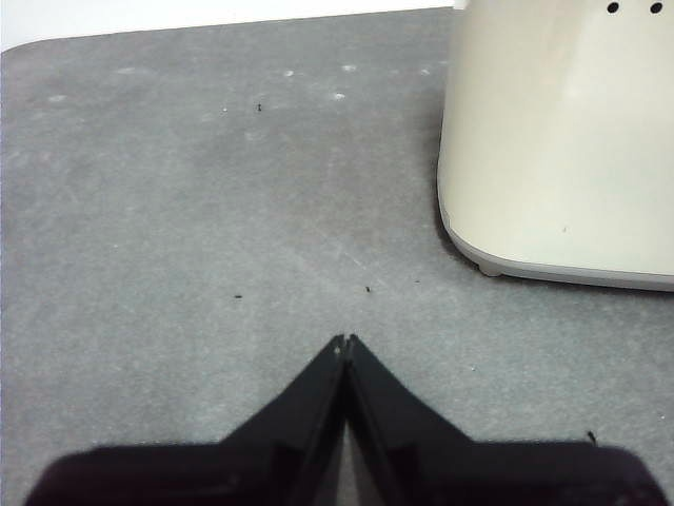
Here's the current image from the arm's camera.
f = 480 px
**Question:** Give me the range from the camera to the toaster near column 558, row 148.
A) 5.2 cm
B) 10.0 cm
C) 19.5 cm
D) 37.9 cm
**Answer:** C) 19.5 cm

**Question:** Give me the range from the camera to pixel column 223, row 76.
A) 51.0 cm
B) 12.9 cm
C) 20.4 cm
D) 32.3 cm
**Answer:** A) 51.0 cm

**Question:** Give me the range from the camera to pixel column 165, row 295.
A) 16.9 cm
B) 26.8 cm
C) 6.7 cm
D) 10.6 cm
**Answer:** B) 26.8 cm

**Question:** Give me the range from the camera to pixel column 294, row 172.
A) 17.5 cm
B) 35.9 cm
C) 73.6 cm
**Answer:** B) 35.9 cm

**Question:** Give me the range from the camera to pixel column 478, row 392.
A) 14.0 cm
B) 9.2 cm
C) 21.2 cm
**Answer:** C) 21.2 cm

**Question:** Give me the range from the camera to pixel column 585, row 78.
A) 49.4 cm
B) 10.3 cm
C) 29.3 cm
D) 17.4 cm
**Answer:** D) 17.4 cm

